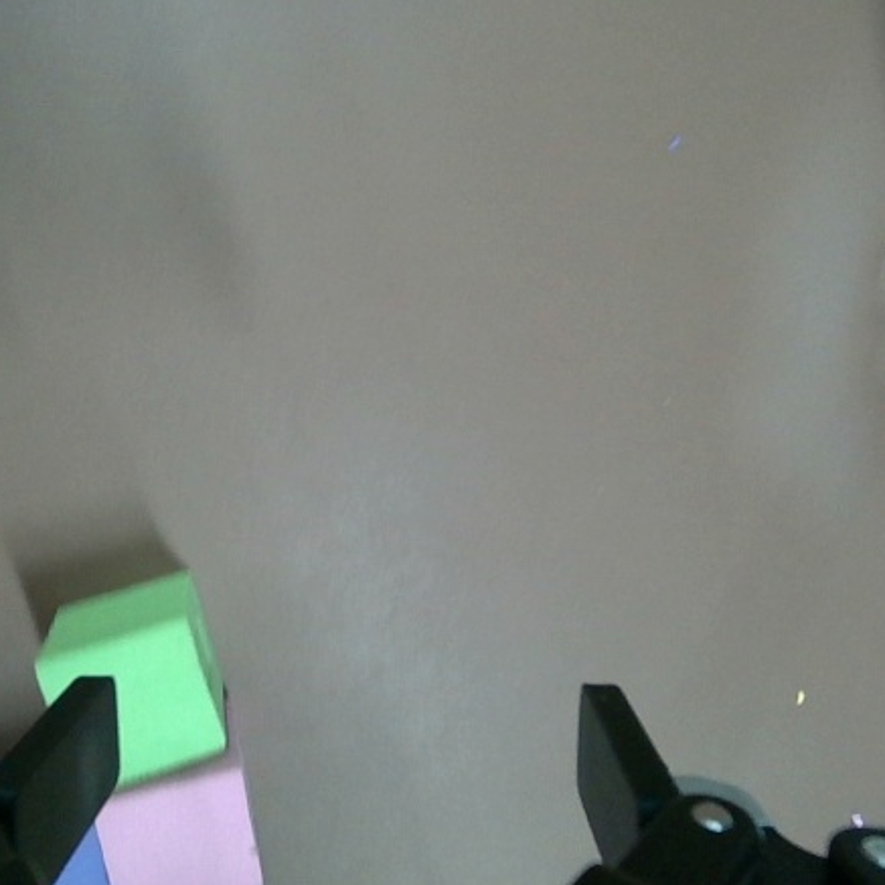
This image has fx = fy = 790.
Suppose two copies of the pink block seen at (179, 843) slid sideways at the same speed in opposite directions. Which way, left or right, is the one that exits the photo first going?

left

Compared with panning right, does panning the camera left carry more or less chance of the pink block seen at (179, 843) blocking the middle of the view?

more

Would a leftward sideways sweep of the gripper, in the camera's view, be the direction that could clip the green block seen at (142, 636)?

yes

